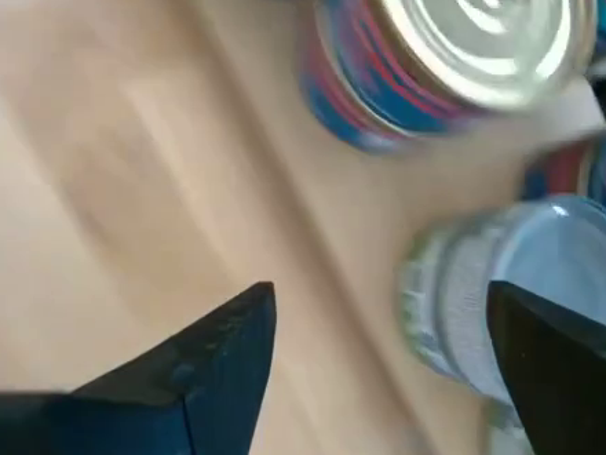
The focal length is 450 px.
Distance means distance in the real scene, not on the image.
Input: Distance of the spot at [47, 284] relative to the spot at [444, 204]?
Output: Around 18.8 cm.
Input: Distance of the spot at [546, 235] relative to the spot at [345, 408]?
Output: Around 14.6 cm.
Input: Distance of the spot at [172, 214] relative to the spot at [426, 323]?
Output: Around 13.0 cm.
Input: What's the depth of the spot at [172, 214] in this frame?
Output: Depth: 22.4 cm.
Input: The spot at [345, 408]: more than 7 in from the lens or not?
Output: Yes.
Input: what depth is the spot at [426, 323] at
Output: 18.9 cm.
